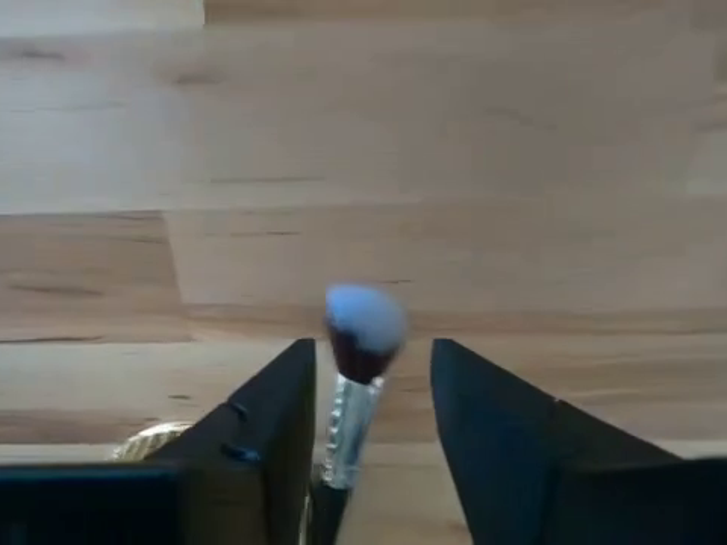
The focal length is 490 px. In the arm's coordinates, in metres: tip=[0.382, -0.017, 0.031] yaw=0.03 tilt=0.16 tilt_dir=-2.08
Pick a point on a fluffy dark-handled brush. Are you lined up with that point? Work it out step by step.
Fluffy dark-handled brush: pixel (364, 312)
Going straight down, the gripper lands at: (384, 281)
Error right in the picture ≈ -0.005 m
Error up in the picture ≈ -0.010 m
Picture right, in the arm's axes = (cos(yaw), sin(yaw)) = (cos(0.03), sin(0.03)) = (1.000, 0.030)
Picture up, in the arm's axes = (-sin(yaw), cos(yaw)) = (-0.030, 1.000)
Move = error right · picture right + error up · picture up = -0.005 · (1.000, 0.030) + (-0.010) · (-0.030, 1.000) = (-0.005, -0.010) m
Goal = tip + move = (0.382, -0.017) + (-0.005, -0.010) = (0.377, -0.027) m
Distance to move = √((-0.005)² + (-0.010)²) = 0.011 m
Lined up (within 0.02 m)? 0.011 < 0.02, so yes
